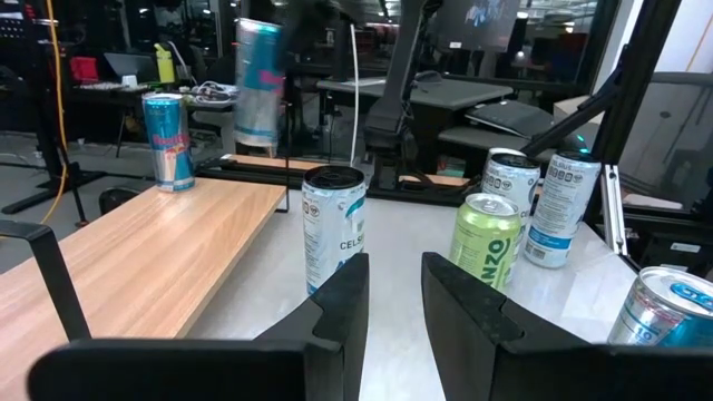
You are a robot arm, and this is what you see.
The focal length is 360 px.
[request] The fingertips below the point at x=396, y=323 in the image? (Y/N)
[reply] N
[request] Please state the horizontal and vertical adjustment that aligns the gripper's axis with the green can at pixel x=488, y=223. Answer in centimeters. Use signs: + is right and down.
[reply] [11.5, 8.2]
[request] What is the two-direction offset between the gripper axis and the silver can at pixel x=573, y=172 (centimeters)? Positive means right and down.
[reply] [24.8, 5.6]
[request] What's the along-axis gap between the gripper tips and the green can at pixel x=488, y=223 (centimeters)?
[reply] 22.8
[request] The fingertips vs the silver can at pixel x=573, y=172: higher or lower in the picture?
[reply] lower
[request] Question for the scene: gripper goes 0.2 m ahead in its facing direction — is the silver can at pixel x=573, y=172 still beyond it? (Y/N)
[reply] Y
